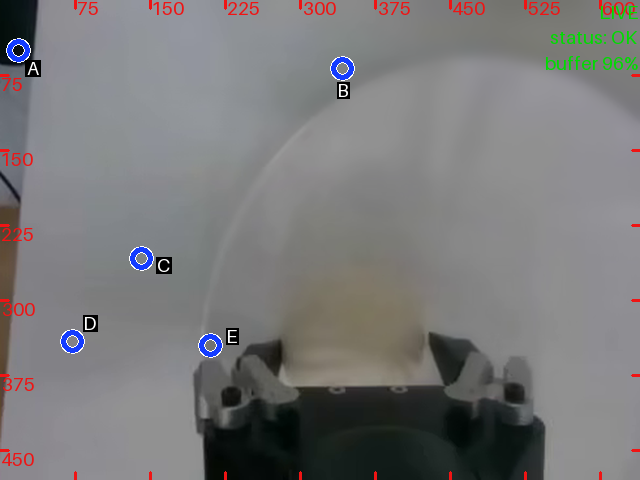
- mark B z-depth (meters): 0.24
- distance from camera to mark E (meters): 0.21
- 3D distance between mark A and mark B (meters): 0.71
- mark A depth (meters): 0.71
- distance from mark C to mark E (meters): 0.06
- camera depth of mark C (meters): 0.23
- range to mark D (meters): 0.23
